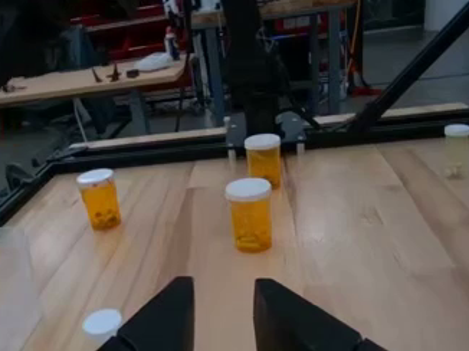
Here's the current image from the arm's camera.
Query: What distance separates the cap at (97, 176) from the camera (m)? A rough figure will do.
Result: 0.57
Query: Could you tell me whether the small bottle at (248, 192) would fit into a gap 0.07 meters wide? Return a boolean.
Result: true
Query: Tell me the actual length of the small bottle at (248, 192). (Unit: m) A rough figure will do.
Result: 0.08
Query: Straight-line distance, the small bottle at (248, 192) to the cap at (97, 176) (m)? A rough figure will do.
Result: 0.20
